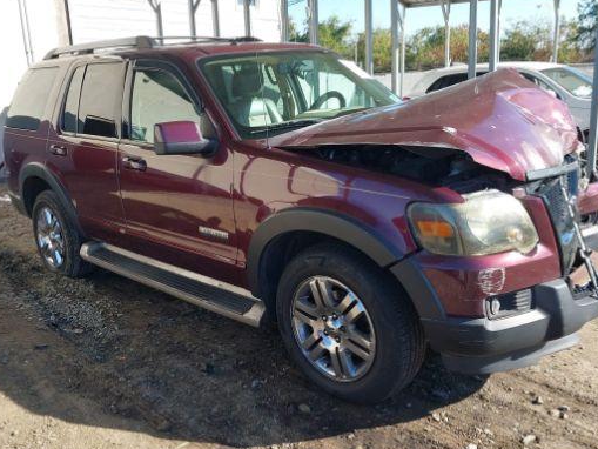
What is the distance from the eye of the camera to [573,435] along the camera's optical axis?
119 inches

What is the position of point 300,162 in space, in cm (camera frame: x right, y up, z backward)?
(1, 33, -325)

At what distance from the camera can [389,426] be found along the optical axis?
10.3 feet

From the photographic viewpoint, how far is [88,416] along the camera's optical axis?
327 cm

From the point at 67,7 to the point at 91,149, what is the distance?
9268 millimetres

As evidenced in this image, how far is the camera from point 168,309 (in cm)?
472

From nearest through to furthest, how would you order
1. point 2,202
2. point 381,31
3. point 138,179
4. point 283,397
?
point 283,397, point 138,179, point 2,202, point 381,31

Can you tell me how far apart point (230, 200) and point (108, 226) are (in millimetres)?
1566

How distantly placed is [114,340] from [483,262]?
8.73 ft

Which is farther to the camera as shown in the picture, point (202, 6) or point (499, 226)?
point (202, 6)

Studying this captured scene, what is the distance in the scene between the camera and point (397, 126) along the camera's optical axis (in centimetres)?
297

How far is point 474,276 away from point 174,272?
220 centimetres

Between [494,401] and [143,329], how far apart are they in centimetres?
243

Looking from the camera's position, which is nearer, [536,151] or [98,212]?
[536,151]

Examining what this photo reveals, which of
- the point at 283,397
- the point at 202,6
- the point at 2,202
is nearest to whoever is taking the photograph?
the point at 283,397

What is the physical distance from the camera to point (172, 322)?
447cm

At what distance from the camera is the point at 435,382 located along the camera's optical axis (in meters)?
3.53

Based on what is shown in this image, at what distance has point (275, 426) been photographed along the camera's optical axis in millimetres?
3157

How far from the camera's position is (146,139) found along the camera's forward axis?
13.7ft

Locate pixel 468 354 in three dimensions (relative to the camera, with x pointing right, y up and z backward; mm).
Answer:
(777, -597, -2821)

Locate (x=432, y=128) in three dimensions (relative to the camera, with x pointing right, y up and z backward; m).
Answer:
(0.62, 0.45, -2.85)

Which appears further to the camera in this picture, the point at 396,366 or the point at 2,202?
the point at 2,202

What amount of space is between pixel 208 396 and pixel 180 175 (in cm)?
140
